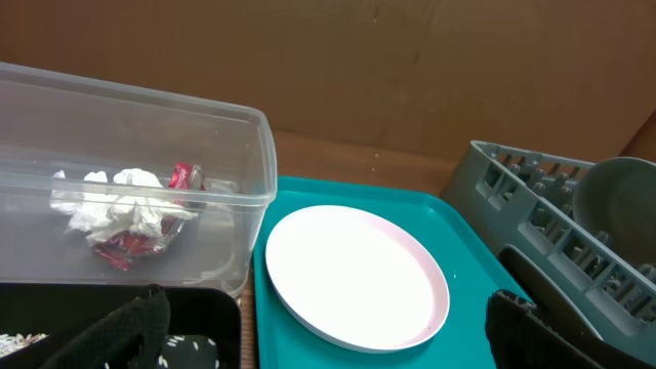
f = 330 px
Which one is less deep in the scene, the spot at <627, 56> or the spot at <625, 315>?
The spot at <625, 315>, I think.

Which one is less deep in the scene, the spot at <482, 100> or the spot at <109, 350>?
The spot at <109, 350>, I think.

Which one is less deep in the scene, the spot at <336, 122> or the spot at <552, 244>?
The spot at <552, 244>, I think.

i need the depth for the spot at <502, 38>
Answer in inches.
Roughly 23.9 inches.

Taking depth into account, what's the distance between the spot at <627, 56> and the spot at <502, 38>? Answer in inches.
Best guess: 12.4 inches.

